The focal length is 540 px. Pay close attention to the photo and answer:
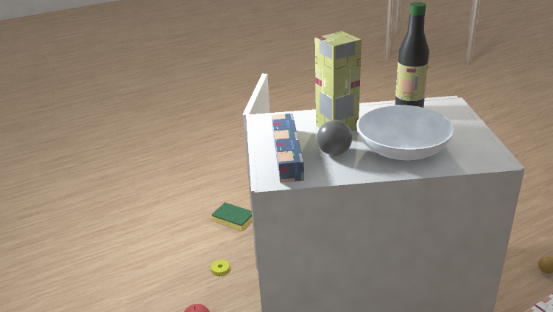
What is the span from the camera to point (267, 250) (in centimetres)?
100.3

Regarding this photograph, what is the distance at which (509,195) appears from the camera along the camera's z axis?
98.1cm

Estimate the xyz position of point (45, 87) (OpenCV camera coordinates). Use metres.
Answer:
(-1.104, -0.327, 2.582)

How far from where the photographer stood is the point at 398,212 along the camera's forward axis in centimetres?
98.2

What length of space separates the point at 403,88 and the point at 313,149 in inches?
9.26

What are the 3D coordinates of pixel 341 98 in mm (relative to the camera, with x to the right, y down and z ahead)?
(125, -111, 1051)

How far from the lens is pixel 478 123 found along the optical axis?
1108 mm

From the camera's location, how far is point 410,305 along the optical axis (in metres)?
1.106

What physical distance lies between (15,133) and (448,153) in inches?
71.00

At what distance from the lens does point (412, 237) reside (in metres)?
1.013

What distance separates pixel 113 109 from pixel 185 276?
3.745 ft

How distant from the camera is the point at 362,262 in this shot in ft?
3.398

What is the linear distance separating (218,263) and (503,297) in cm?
71.4

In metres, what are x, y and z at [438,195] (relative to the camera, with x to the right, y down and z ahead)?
(0.289, 0.071, 0.969)

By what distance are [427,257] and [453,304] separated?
0.152m

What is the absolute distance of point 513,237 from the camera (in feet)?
4.904

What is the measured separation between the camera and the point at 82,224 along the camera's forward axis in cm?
163.8
